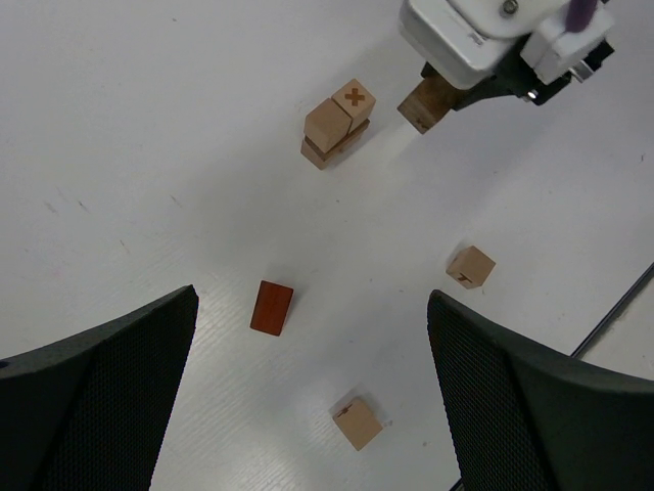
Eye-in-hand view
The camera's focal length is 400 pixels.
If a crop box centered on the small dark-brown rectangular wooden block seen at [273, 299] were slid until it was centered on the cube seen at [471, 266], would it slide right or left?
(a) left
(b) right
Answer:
b
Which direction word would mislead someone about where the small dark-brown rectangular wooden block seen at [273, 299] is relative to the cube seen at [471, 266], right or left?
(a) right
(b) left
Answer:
a
